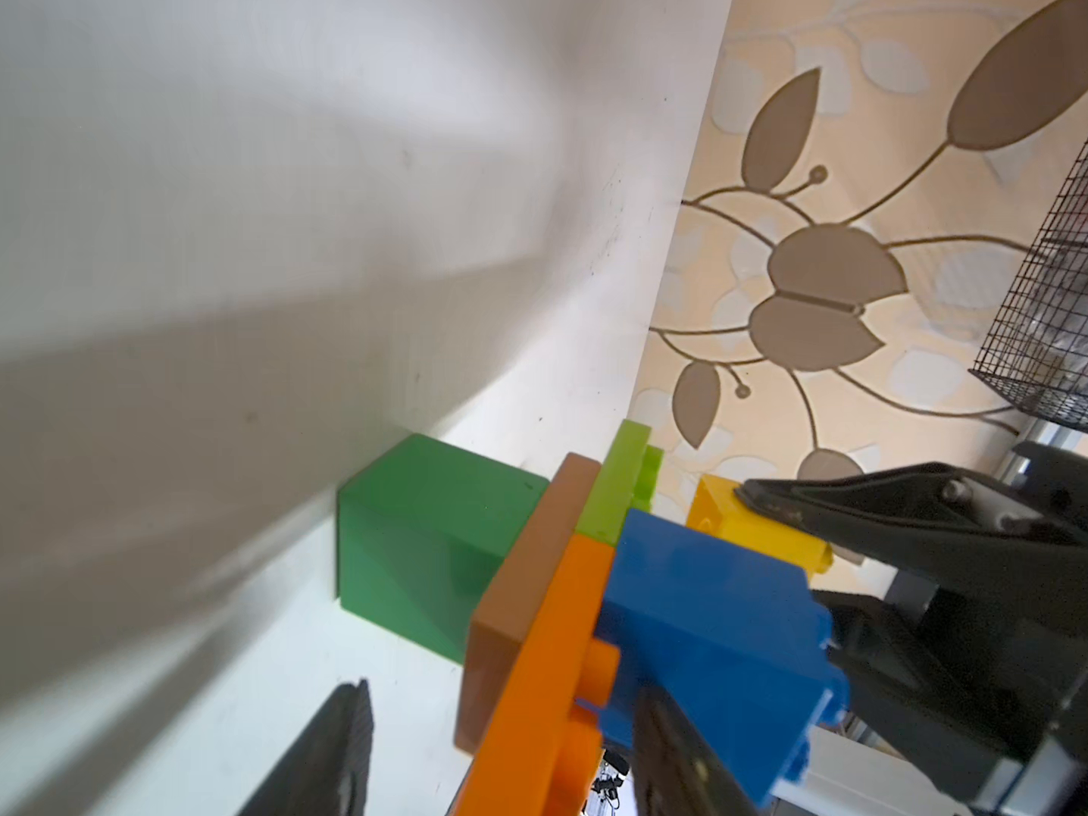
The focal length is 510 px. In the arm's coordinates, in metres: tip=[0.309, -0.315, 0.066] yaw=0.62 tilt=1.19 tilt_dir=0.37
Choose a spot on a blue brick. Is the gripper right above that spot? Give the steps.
Blue brick: at (719, 629)
Where the gripper would land: (296, 616)
Error right in the image ≈ 0.020 m
Error up in the image ≈ 0.016 m, after correcting for the viewing angle (in raw pixels, the point is below the landing spot)
Image right, in the arm's axes = (cos(yaw), sin(yaw)) = (cos(0.62), sin(0.62)) = (0.814, 0.581)
Image up, in the arm's axes = (-sin(yaw), cos(yaw)) = (-0.581, 0.814)
Move = error right × image right + error up × image up = 0.020 × (0.814, 0.581) + 0.016 × (-0.581, 0.814) = (0.007, 0.025) m
Goal = tip + move = (0.309, -0.315) + (0.007, 0.025) = (0.316, -0.290) m
Length of the move = √(0.007² + 0.025²) = 0.026 m
Lined up (within 0.02 m)? 0.026 ≥ 0.02, so no
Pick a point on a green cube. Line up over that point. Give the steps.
Green cube: at (436, 509)
Where the gripper would land: (296, 616)
Error right in the image ≈ 0.026 m
Error up in the image ≈ 0.014 m
Image right, in the arm's axes = (cos(yaw), sin(yaw)) = (cos(0.62), sin(0.62)) = (0.814, 0.581)
Image up, in the arm's axes = (-sin(yaw), cos(yaw)) = (-0.581, 0.814)
Move = error right × image right + error up × image up = 0.026 × (0.814, 0.581) + 0.014 × (-0.581, 0.814) = (0.013, 0.027) m
Goal = tip + move = (0.309, -0.315) + (0.013, 0.027) = (0.322, -0.288) m
Length of the move = √(0.013² + 0.027²) = 0.030 m
Already lined up (within 0.02 m)? 0.030 ≥ 0.02, so no
